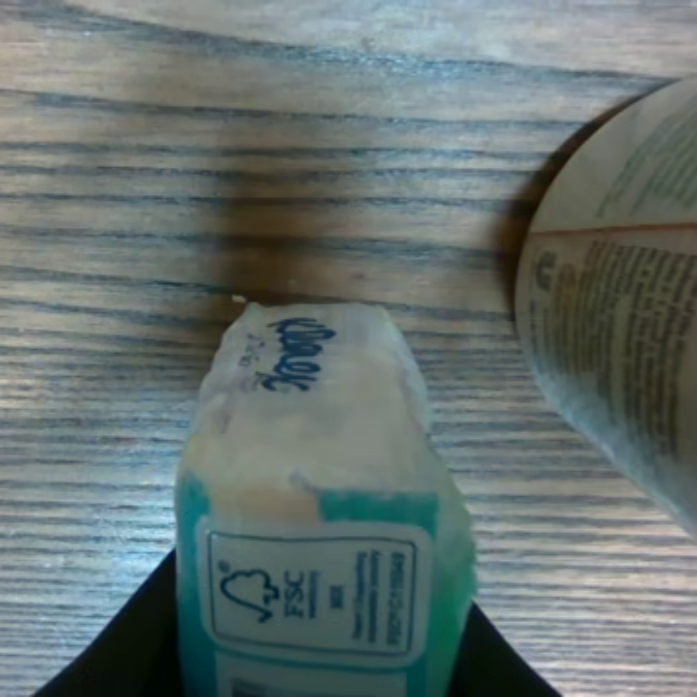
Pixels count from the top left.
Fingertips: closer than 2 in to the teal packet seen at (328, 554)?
Yes.
